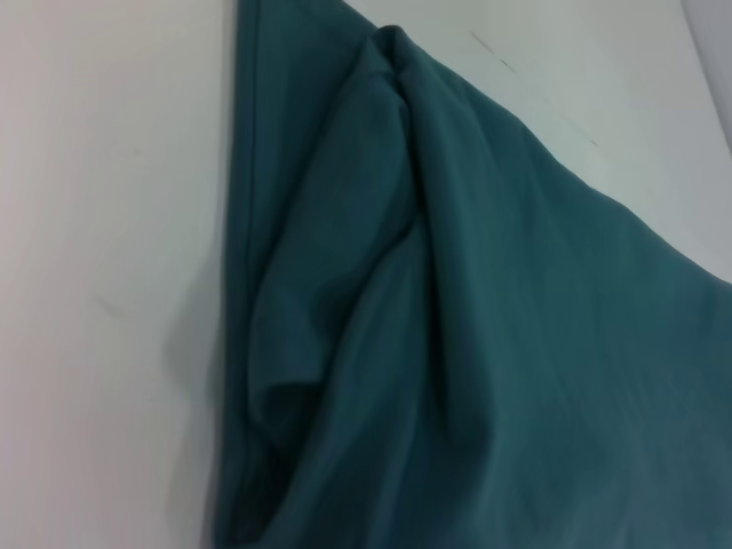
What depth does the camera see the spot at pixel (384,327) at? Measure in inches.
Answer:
The spot at pixel (384,327) sits about 8.2 in away.
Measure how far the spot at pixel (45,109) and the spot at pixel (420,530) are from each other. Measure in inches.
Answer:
5.8 in
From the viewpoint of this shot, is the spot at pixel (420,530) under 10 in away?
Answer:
yes
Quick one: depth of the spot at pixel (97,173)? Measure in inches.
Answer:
Looks like 7.2 in.
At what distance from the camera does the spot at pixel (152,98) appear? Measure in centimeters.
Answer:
20.5 cm, roughly.
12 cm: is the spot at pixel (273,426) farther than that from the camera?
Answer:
yes
